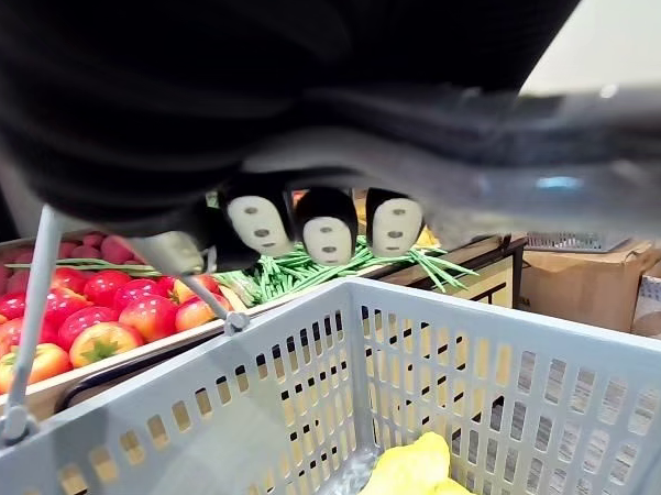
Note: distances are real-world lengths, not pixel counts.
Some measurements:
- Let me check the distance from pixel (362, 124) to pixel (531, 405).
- I'd say 22.9 centimetres.
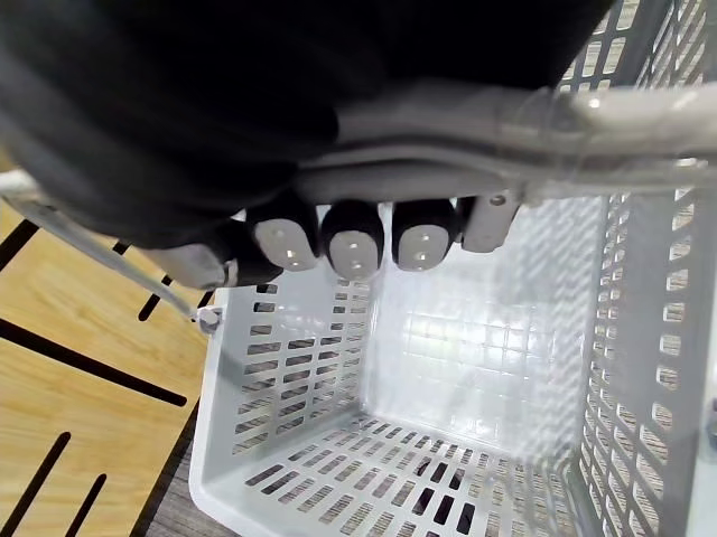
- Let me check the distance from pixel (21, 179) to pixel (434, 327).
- I'd say 31.3 centimetres.
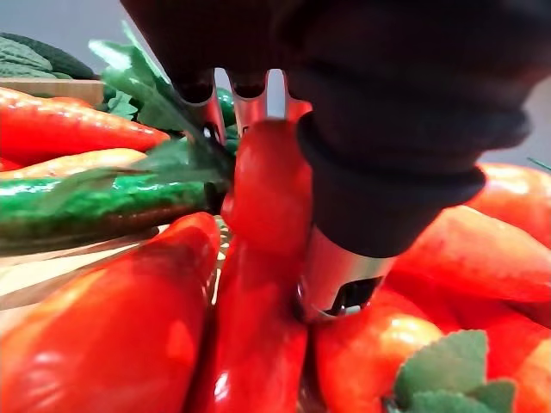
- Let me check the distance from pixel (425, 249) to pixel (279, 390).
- I'd say 7.5 centimetres.
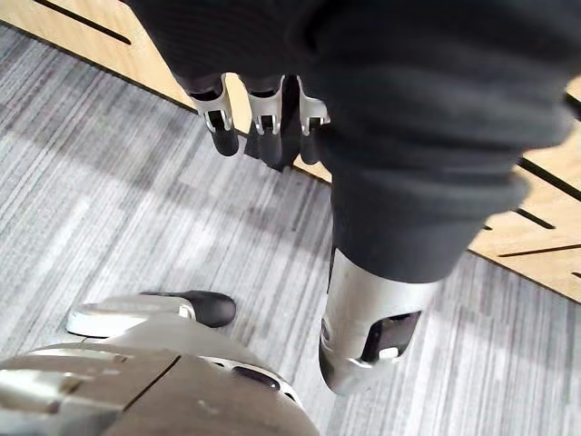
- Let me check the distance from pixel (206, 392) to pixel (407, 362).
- I'd say 69.7 centimetres.
